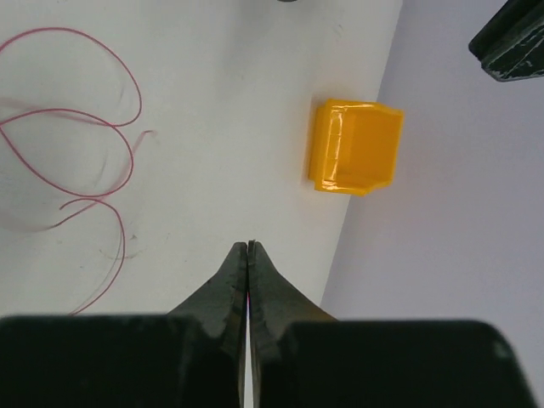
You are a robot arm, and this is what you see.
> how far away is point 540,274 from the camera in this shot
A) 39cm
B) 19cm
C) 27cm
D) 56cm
D
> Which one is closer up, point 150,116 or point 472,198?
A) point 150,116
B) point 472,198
A
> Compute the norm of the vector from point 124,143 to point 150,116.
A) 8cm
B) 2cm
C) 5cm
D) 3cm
D
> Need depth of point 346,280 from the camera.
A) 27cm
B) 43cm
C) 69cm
C
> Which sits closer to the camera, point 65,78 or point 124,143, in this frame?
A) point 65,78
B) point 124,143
A
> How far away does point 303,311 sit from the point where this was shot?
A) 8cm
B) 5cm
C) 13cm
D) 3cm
A
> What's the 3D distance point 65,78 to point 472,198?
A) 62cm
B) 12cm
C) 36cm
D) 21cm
A
